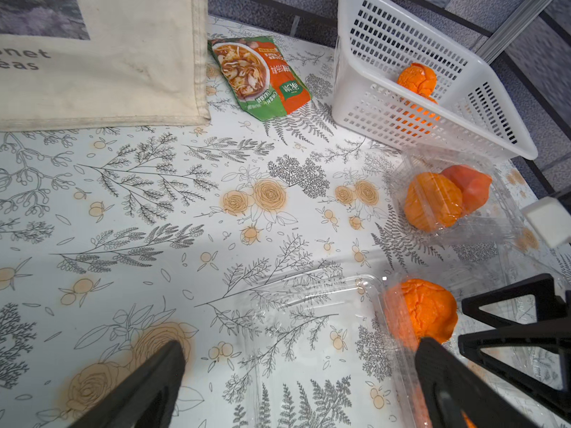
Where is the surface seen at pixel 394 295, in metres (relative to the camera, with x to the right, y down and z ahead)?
(0.113, 0.079, 0.244)

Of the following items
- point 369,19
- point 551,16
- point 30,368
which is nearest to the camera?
point 30,368

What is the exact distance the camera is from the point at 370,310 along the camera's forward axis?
0.861ft

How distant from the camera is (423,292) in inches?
8.95

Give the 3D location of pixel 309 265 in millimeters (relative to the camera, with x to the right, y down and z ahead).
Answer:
(28, 53, 263)

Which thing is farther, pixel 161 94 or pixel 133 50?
pixel 161 94

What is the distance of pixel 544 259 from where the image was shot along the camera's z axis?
421 mm

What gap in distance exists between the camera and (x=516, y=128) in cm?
38.7

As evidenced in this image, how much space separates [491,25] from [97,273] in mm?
938

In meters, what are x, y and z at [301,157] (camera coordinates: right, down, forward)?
(0.023, -0.073, 0.331)

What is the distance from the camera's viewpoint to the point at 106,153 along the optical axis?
244 mm

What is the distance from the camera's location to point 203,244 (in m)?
0.236

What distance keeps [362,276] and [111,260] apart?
0.810ft

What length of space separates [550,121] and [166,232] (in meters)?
0.836

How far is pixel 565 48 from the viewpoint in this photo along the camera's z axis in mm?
512

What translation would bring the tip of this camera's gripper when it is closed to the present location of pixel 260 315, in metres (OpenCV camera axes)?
(-0.028, 0.038, 0.129)

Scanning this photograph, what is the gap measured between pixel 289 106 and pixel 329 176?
0.392 feet

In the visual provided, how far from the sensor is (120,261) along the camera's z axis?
0.208m

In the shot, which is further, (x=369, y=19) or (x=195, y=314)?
(x=369, y=19)

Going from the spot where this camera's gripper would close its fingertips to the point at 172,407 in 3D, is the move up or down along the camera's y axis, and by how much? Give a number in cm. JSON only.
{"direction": "down", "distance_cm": 1.8}

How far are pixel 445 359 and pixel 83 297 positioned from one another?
0.768 feet

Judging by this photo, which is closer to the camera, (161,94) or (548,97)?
(161,94)

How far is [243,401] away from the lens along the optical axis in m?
0.192

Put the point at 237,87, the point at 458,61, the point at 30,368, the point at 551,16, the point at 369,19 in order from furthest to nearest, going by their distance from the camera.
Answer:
1. the point at 551,16
2. the point at 458,61
3. the point at 369,19
4. the point at 237,87
5. the point at 30,368

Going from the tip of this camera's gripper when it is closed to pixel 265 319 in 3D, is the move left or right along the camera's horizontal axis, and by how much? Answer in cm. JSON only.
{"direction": "left", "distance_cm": 2.3}

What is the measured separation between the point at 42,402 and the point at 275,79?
38.8cm

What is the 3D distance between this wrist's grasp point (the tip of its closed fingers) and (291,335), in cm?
14.1
